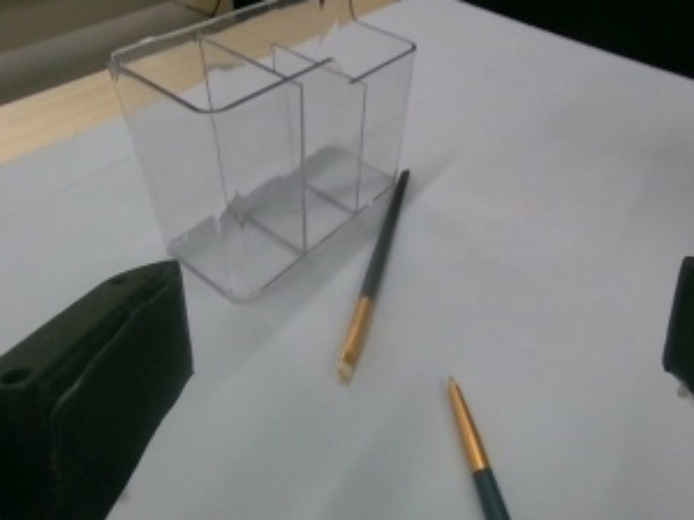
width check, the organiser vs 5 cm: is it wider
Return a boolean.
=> true
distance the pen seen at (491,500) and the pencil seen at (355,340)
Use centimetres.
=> about 8 cm
